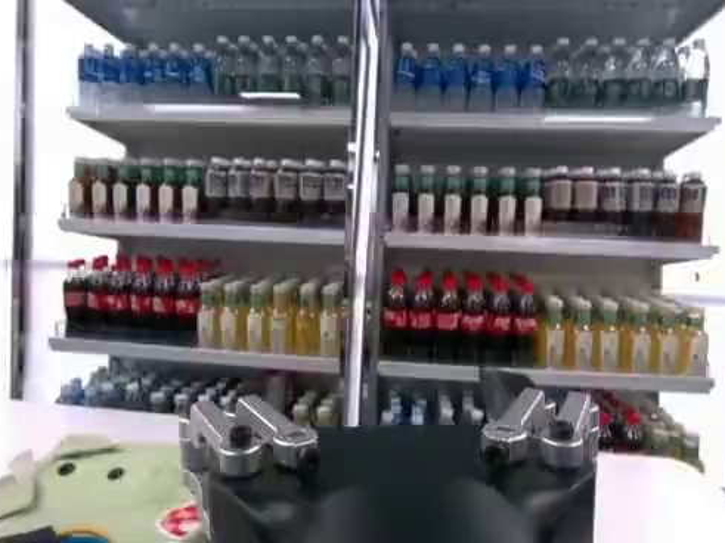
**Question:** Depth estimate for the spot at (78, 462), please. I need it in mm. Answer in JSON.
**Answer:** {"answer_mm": 492}

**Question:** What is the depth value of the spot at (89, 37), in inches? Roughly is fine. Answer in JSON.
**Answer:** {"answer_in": 83}

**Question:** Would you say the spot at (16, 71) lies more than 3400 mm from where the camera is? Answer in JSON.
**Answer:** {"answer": false}

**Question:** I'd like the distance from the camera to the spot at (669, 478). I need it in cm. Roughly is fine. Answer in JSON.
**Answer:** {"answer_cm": 55}

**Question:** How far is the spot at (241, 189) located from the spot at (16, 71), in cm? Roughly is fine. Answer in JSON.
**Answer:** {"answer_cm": 144}

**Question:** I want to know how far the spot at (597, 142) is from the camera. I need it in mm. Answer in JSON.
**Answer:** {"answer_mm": 1467}

